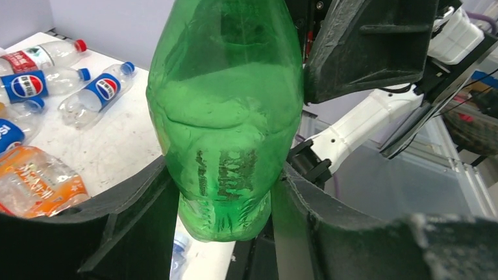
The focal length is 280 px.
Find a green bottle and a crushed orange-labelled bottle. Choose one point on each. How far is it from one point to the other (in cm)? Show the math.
Green bottle: pixel (226, 95), depth ~ 7.7 cm
Crushed orange-labelled bottle: pixel (27, 186), depth ~ 42.0 cm
Offset in the image plane ~ 32.5 cm
Depth offset = 42.0 - 7.7 = 34.3 cm
Distance = sqrt(offset in the image plane**2 + depth offset**2) = sqrt(32.5**2 + 34.3**2) = 47.3 cm
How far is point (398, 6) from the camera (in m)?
0.124
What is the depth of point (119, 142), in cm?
59.2
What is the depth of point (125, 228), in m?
0.073
